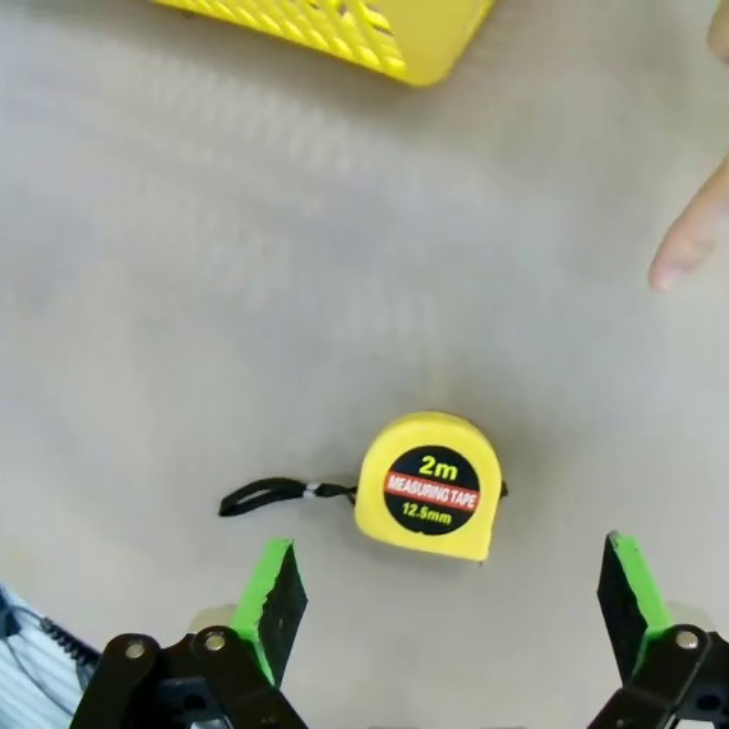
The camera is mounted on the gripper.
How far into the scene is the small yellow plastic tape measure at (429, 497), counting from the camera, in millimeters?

I'd say 221 mm.

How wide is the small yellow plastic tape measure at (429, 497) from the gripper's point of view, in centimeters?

About 5.7 cm across.

